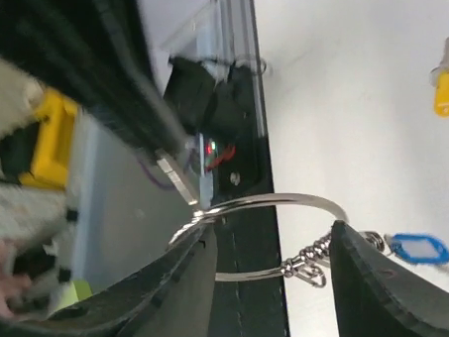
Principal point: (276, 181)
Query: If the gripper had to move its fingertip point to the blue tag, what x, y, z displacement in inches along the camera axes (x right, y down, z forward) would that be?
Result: [5.0, 1.7, 9.0]
